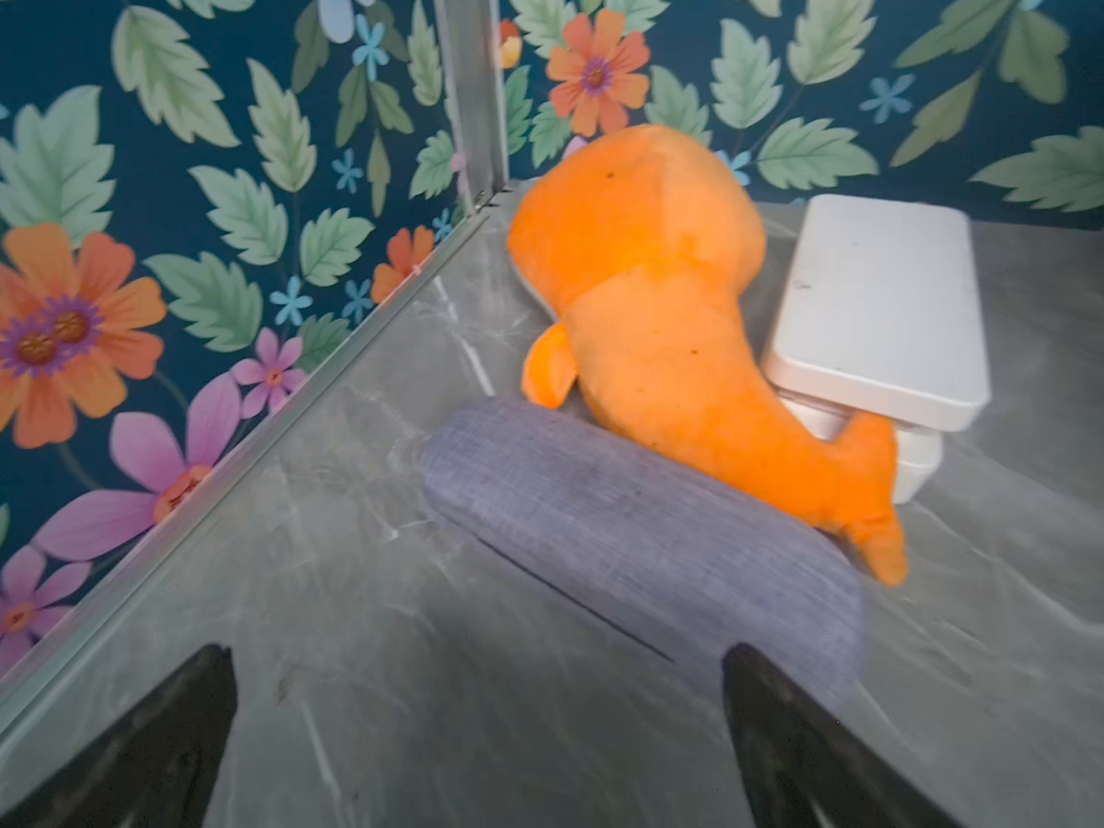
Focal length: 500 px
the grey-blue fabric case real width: 0.06 m
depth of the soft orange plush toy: 0.22 m
